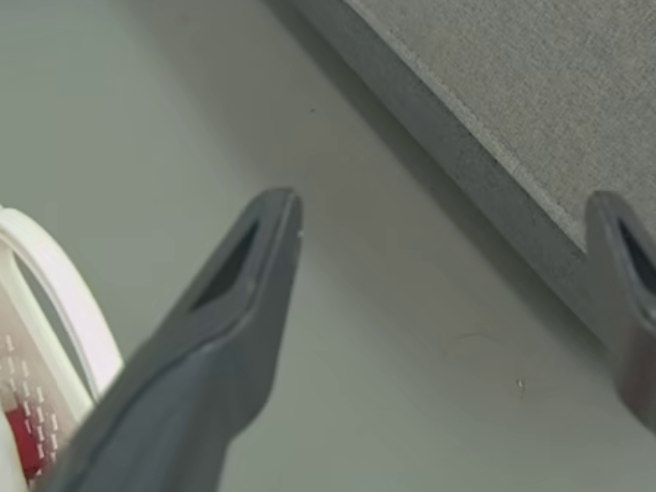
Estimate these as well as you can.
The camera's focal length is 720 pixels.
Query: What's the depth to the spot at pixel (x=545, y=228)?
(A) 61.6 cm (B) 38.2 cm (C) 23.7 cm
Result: (B)
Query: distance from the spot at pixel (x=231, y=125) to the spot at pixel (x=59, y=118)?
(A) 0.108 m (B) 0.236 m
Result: (A)
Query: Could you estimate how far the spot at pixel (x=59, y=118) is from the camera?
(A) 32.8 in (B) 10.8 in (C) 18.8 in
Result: (C)
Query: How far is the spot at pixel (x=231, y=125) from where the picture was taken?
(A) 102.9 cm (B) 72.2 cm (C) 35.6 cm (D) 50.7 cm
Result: (D)
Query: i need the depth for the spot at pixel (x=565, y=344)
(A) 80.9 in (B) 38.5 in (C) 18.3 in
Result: (C)
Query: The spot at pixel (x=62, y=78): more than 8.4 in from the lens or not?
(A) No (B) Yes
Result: (B)
